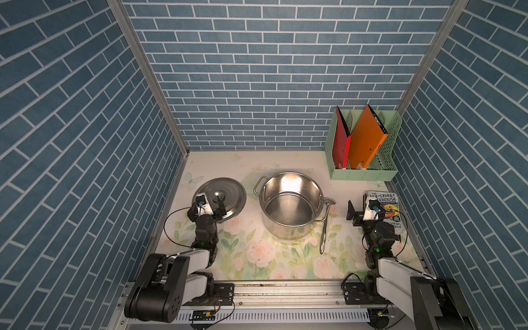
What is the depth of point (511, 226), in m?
0.572
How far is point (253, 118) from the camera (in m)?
1.089
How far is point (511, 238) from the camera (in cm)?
57.1
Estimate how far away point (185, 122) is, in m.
1.107
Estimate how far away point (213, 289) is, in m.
0.693
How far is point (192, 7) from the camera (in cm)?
72.3
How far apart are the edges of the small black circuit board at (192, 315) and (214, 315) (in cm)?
8.0
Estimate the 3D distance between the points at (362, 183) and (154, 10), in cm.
116.9
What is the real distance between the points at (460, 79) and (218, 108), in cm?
100.7
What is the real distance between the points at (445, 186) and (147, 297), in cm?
101.1
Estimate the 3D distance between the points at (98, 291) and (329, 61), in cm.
118.8
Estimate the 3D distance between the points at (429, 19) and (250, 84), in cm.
74.0
